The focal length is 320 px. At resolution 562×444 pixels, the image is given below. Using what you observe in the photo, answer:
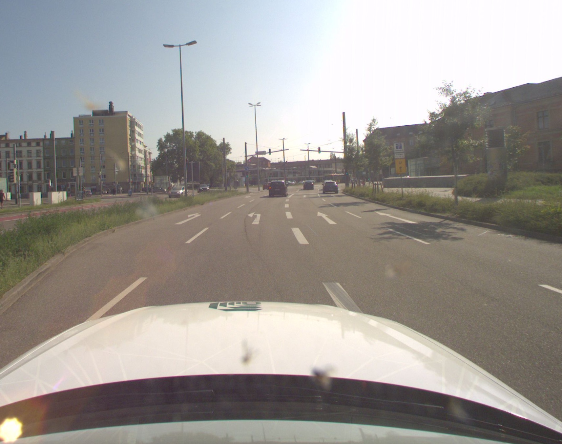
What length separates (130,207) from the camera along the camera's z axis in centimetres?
1296

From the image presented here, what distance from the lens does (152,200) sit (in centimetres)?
1707

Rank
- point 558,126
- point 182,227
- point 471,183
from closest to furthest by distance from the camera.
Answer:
1. point 182,227
2. point 471,183
3. point 558,126

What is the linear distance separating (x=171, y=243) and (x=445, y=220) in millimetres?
10247

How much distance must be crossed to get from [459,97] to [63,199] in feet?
96.8

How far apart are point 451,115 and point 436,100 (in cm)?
89

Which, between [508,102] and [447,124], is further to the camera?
[508,102]

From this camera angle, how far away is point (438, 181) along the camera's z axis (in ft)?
133

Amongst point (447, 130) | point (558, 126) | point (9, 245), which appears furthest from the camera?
point (558, 126)

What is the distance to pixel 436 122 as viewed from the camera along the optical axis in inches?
554

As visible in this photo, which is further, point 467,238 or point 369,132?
point 369,132

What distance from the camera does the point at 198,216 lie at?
14716 mm

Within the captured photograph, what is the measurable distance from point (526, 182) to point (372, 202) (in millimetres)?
9277

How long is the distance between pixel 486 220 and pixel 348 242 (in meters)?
6.54

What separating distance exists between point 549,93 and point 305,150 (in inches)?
1275

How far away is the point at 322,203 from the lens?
22.7 m

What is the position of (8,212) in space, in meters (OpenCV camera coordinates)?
(-18.52, -0.46, 19.08)

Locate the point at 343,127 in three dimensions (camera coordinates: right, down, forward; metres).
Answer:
(6.71, -10.57, 36.36)

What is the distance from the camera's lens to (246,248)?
7689 millimetres

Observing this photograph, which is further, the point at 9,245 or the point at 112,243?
the point at 112,243

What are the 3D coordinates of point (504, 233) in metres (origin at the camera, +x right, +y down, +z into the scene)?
(6.17, 0.22, 10.27)

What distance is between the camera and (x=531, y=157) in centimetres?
4919

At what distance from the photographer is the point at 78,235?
7441 millimetres
